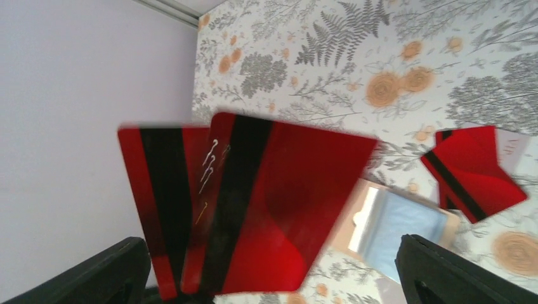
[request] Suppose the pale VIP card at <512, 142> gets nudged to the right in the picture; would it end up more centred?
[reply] No
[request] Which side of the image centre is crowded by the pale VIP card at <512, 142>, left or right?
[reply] Right
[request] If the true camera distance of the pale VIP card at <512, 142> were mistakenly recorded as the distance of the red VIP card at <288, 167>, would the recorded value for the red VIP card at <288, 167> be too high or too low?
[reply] Too high
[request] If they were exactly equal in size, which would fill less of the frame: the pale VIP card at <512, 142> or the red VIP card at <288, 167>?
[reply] The pale VIP card
